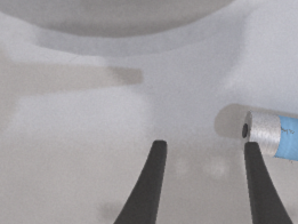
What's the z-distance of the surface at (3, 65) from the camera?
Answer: 19.3 centimetres.
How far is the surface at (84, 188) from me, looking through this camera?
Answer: 22.8 centimetres.
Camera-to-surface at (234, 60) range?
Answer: 17.2 centimetres.
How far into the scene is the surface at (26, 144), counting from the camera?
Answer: 21.7 centimetres.
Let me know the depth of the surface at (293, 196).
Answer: 21.0 centimetres.
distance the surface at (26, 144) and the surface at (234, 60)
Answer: 12.3 centimetres.
